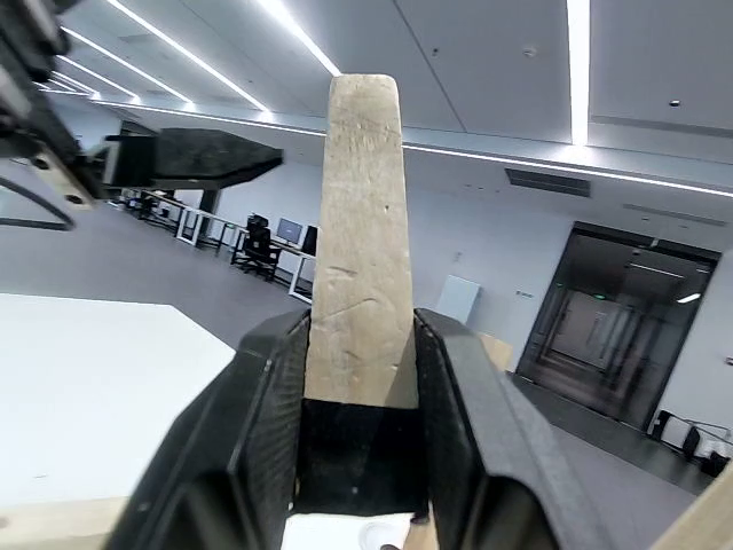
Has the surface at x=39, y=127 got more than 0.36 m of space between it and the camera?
no
